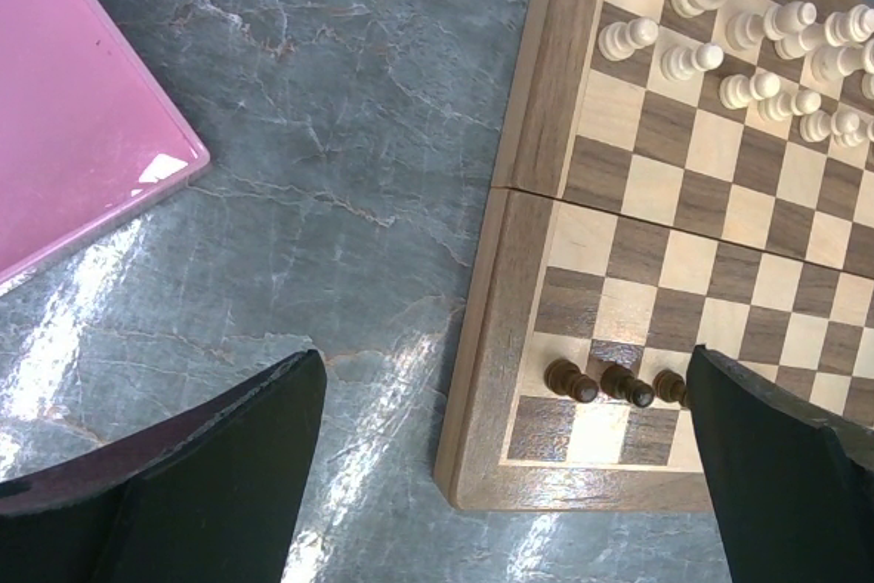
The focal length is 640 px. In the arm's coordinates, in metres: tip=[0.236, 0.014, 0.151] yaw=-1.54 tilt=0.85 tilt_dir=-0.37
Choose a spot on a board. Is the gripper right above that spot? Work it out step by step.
Board: pixel (688, 231)
Going straight down, the gripper lands at: (375, 291)
Offset right in the picture ~ 0.147 m
Offset up in the picture ~ 0.024 m
Picture right, in the arm's axes = (cos(yaw), sin(yaw)) = (cos(-1.54), sin(-1.54)) = (0.031, -1.000)
Picture up, in the arm's axes = (-sin(yaw), cos(yaw)) = (1.000, 0.031)
Move = offset right * picture right + offset up * picture up = 0.147 * (0.031, -1.000) + 0.024 * (1.000, 0.031) = (0.029, -0.146) m
New position = tip + move = (0.236, 0.014) + (0.029, -0.146) = (0.265, -0.132) m
Length of the move = sqrt(0.029**2 + (-0.146)**2) = 0.149 m
Lined up (within 0.02 m)? 0.149 >= 0.02, so no
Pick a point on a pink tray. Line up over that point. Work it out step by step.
Pink tray: pixel (34, 135)
Going straight down, the gripper lands at: (375, 291)
Offset right in the picture ~ -0.118 m
Offset up in the picture ~ 0.062 m
Picture right, in the arm's axes = (cos(yaw), sin(yaw)) = (cos(-1.54), sin(-1.54)) = (0.031, -1.000)
Picture up, in the arm's axes = (-sin(yaw), cos(yaw)) = (1.000, 0.031)
Move = offset right * picture right + offset up * picture up = -0.118 * (0.031, -1.000) + 0.062 * (1.000, 0.031) = (0.058, 0.120) m
New position = tip + move = (0.236, 0.014) + (0.058, 0.120) = (0.294, 0.134) m
Length of the move = sqrt(0.058**2 + 0.120**2) = 0.133 m
Lined up to begin with (within 0.02 m)? 0.133 >= 0.02, so no
